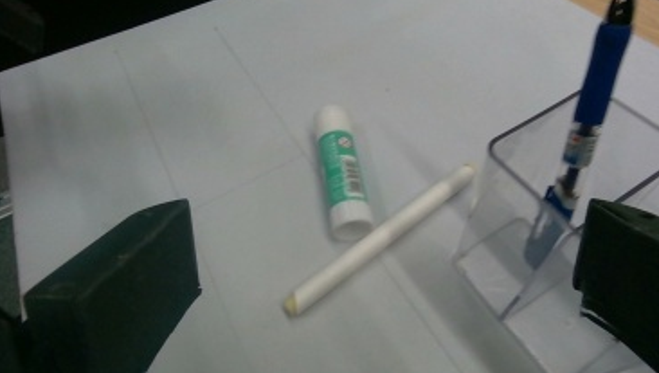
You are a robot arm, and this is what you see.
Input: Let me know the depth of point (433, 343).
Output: Around 20.3 centimetres
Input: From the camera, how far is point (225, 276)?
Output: Around 24.0 centimetres
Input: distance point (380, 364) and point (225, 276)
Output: Around 10.5 centimetres
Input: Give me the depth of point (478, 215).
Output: Around 17.6 centimetres
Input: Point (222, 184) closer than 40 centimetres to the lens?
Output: Yes
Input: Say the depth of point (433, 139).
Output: Around 28.2 centimetres
